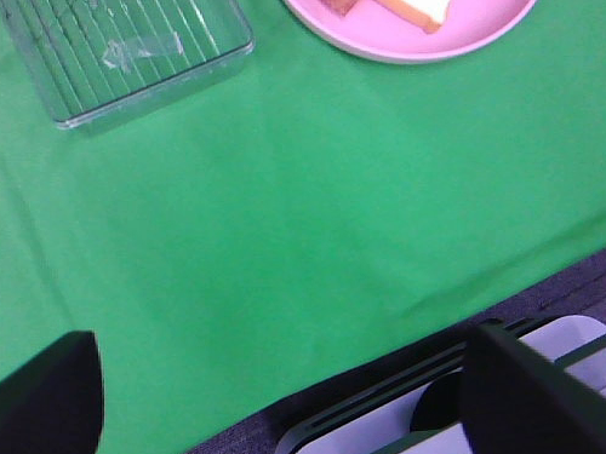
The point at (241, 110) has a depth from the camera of 16 inches.
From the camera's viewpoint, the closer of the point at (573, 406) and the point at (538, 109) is the point at (573, 406).
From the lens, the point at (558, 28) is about 18 inches away.
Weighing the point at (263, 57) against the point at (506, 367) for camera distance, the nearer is the point at (506, 367).
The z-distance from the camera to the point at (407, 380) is 37 inches.
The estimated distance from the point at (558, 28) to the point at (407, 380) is 24 inches.
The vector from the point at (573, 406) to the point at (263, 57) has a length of 14 inches.
